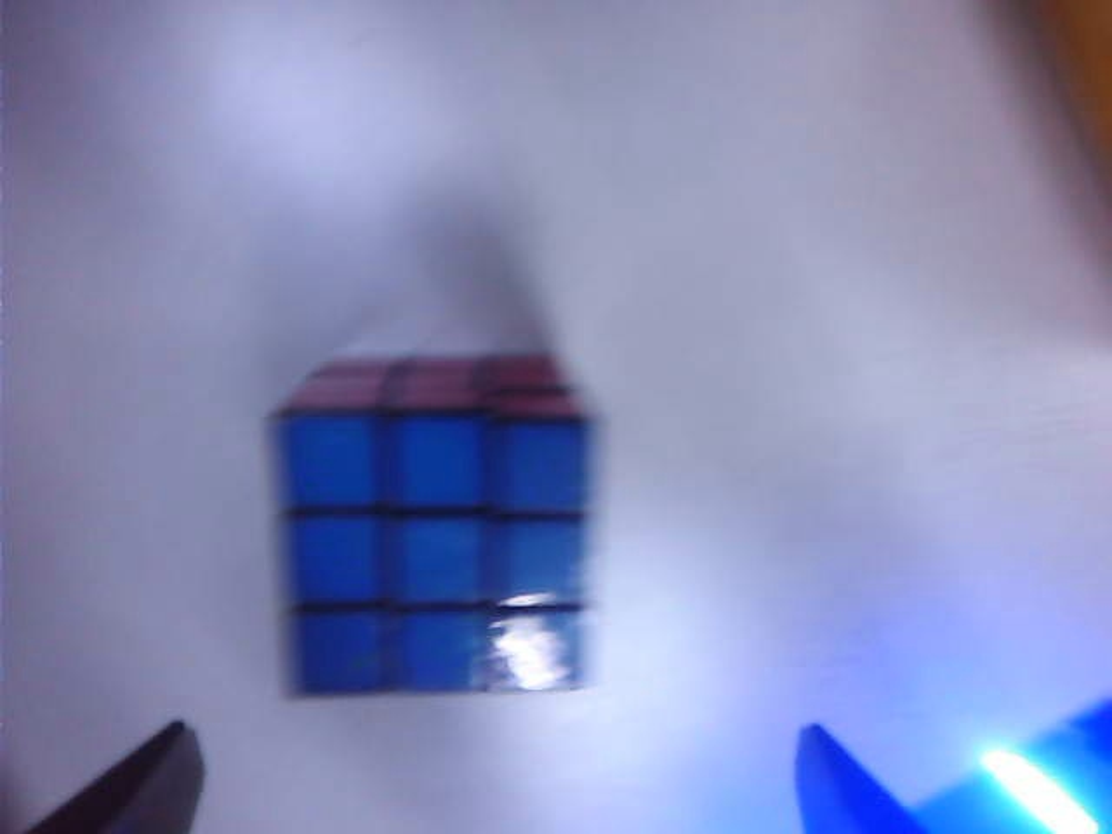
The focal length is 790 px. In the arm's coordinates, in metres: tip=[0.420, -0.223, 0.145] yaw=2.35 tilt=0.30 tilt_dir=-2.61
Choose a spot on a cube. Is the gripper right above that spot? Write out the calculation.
Cube: pixel (436, 530)
Spot straight below the gripper: (500, 552)
Error right in the picture ≈ -0.012 m
Error up in the picture ≈ 0.005 m
Picture right, in the arm's axes = (cos(yaw), sin(yaw)) = (cos(2.35), sin(2.35)) = (-0.703, 0.711)
Picture up, in the arm's axes = (-sin(yaw), cos(yaw)) = (-0.711, -0.703)
Move = error right * picture right + error up * picture up = -0.012 * (-0.703, 0.711) + 0.005 * (-0.711, -0.703) = (0.005, -0.012) m
Target = tip + move = (0.420, -0.223) + (0.005, -0.012) = (0.425, -0.235) m
Length of the move = sqrt(0.005^2 + (-0.012)^2) = 0.013 m
Lined up (within 0.02 m)? 0.013 < 0.02, so yes
